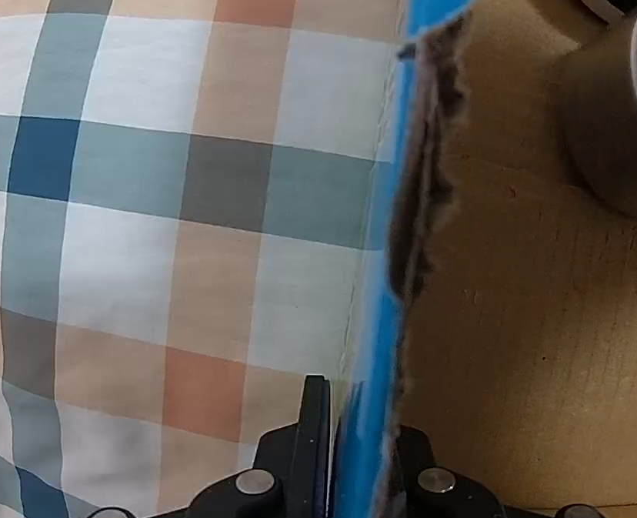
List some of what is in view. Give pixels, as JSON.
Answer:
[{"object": "box wall", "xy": [415, 172]}]

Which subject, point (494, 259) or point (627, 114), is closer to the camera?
point (627, 114)

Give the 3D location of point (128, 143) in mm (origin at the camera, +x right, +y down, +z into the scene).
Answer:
(-71, -43, 161)

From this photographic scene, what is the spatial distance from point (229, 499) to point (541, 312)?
0.125 meters

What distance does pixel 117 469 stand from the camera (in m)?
0.164

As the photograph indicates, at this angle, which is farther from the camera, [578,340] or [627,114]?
[578,340]

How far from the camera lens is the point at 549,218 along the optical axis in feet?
0.496

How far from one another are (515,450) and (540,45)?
15.2cm

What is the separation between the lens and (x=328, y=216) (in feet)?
0.526

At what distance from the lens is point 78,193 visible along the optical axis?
0.162 meters

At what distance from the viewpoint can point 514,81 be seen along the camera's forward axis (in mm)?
152

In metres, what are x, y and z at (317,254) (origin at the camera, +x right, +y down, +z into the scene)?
(0.000, -0.002, 0.161)

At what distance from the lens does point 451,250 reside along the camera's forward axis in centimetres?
15.2

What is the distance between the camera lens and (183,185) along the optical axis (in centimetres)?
16.1

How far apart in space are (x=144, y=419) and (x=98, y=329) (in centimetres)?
3.8

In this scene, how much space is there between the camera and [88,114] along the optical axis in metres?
0.161

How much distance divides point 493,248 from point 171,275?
11.2 cm
